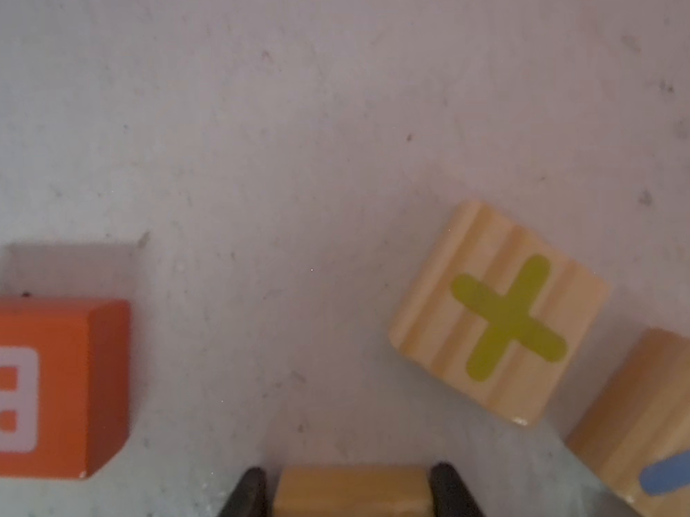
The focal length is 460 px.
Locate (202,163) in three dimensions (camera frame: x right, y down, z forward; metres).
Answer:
(-0.031, -0.019, 0.101)

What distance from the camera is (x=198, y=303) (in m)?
0.102

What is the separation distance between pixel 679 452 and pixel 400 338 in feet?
0.181

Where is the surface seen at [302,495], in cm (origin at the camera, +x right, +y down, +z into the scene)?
(-0.8, 4.0, 8.7)

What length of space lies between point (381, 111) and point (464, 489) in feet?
0.236

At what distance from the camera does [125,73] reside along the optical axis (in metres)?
0.100

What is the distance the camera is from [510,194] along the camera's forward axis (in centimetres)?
9.9

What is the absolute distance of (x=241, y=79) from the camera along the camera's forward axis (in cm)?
9.9

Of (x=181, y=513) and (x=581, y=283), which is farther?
(x=181, y=513)

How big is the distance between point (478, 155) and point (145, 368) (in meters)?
0.084

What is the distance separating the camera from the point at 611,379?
0.327 ft

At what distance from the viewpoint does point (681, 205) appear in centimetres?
9.8

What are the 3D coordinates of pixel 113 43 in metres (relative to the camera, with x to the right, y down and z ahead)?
(-0.050, -0.044, 0.100)

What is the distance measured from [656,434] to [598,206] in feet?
0.141

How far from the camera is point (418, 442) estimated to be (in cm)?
10.2

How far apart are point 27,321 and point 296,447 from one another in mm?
57

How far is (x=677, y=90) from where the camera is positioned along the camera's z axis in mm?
97

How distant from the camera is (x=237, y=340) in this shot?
0.103m
